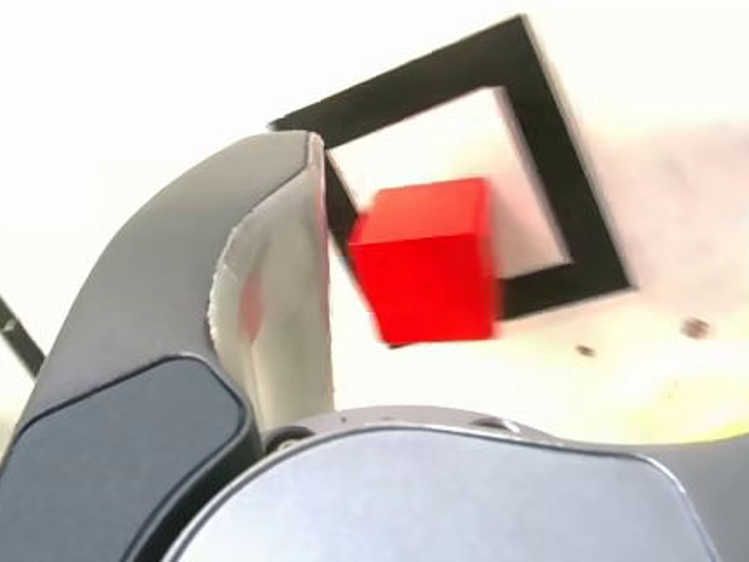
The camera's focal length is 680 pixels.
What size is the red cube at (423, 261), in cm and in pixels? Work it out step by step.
Real size ≈ 5.2 cm
Endpoints: (417, 186), (430, 340)
Apparent size = √((430 - 417)² + (340 - 186)²) = 155 px
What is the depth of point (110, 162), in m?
0.274
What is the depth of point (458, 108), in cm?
22.6
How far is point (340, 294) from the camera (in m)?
0.273
